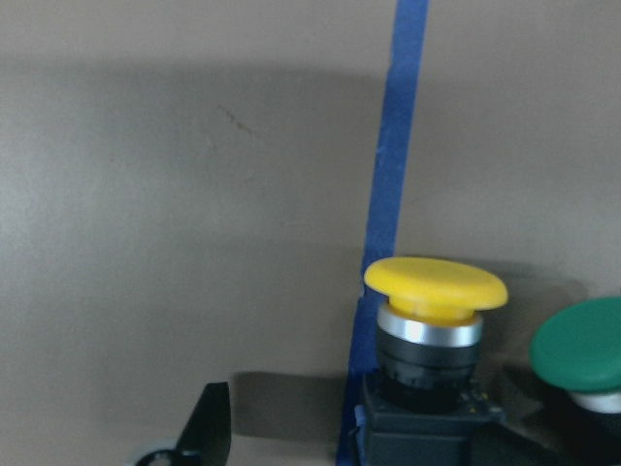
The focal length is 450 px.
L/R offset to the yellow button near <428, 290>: right 2 centimetres
